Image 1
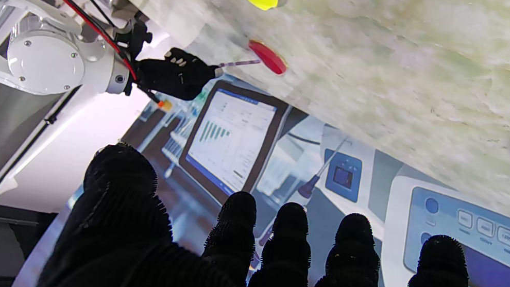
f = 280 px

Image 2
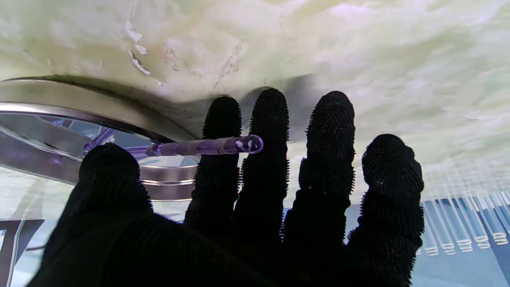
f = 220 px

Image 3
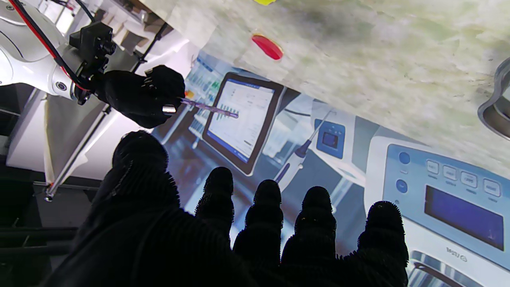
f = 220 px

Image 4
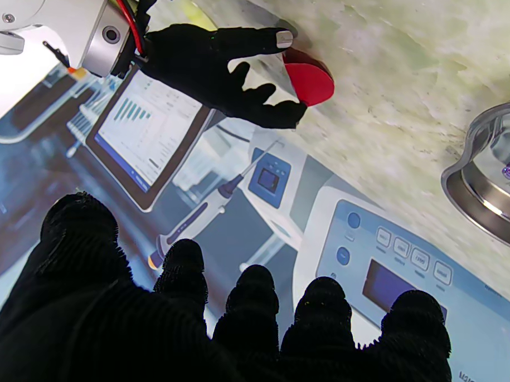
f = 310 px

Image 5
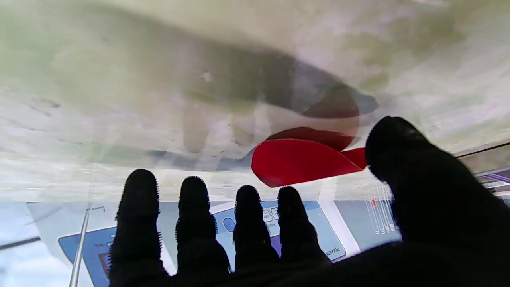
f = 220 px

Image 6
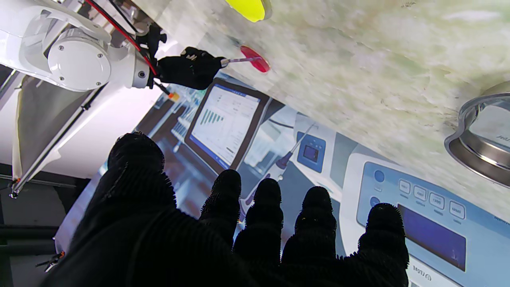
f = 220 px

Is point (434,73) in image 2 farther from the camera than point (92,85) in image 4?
no

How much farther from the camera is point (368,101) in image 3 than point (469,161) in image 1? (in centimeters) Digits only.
10.3

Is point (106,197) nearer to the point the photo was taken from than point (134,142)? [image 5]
no

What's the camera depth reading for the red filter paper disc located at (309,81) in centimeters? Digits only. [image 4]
31.5

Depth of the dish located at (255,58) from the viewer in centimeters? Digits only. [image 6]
46.8

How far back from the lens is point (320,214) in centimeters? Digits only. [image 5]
59.0

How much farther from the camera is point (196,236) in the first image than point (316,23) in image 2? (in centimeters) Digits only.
78.2

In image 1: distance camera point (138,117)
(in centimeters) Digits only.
130.8

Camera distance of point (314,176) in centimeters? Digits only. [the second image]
8.2

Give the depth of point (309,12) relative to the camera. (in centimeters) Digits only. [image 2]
7.2

